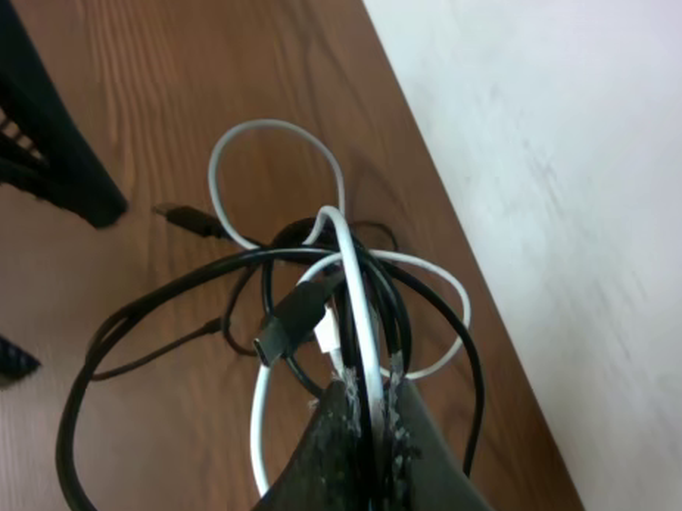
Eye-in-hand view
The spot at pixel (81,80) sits 50cm from the camera.
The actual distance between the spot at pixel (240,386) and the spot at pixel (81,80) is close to 35cm.
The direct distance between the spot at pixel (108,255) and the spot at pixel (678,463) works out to 53cm.
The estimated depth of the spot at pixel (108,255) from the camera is 45cm.
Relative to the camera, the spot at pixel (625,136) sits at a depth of 37cm.
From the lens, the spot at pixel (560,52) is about 40cm away.
